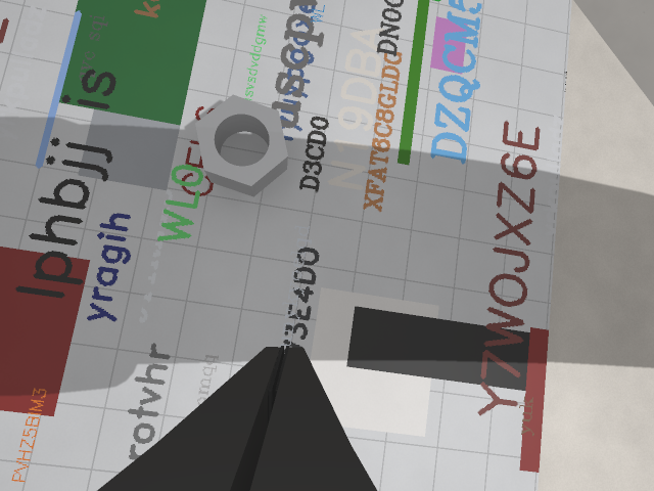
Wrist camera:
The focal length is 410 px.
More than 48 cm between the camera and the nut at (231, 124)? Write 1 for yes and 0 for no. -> 0
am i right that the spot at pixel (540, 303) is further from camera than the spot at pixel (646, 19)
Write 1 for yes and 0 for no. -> 0
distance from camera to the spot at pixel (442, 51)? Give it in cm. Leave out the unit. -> 23.0
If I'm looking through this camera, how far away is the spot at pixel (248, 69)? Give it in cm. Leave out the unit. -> 21.5
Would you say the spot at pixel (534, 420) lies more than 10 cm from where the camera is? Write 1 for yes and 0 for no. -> 1
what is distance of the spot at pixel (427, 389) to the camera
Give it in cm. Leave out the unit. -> 20.5
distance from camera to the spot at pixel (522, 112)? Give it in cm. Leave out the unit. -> 23.1
